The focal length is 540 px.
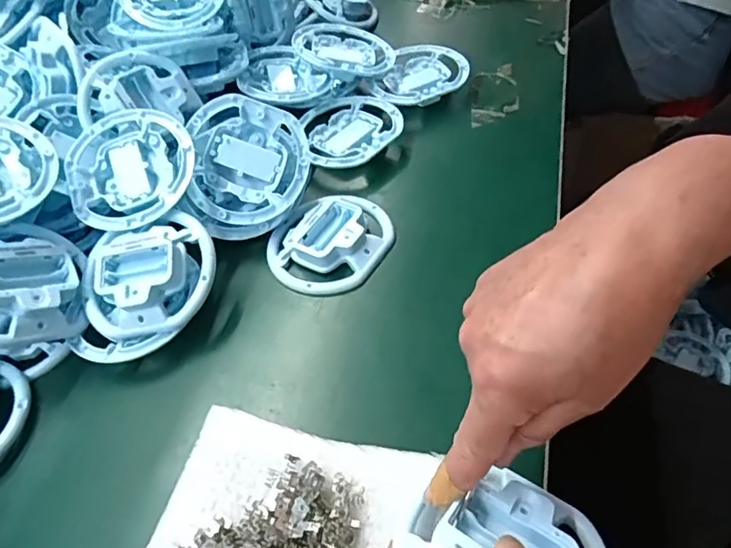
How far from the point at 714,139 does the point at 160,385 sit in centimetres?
37.7

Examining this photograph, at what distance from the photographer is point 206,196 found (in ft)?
1.466

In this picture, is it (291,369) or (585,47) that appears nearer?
(291,369)

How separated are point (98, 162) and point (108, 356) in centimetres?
16.3

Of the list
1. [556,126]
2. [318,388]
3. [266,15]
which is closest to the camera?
[318,388]

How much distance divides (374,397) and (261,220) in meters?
0.178

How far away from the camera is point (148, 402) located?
1.297ft

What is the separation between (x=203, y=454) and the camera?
0.341 m

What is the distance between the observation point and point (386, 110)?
0.535 metres

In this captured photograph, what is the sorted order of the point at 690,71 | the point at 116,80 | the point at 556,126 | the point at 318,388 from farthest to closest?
the point at 690,71, the point at 556,126, the point at 116,80, the point at 318,388

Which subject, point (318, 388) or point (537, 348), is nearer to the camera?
point (537, 348)

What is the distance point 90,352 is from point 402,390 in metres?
0.227

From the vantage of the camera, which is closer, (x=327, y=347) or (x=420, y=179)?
(x=327, y=347)

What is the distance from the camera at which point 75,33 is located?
0.532 metres

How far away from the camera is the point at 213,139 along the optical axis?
448 mm

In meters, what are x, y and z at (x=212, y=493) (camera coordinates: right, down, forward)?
(-0.091, 0.130, 0.323)

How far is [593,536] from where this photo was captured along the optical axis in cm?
27.8

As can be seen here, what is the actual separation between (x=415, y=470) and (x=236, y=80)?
416 mm

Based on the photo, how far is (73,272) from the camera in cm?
40.5

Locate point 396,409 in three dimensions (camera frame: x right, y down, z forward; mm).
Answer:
(20, 87, 350)

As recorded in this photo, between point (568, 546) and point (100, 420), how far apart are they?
315 mm

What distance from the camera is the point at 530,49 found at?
596 mm

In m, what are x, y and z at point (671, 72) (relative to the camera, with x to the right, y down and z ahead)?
(0.472, -0.312, 0.825)
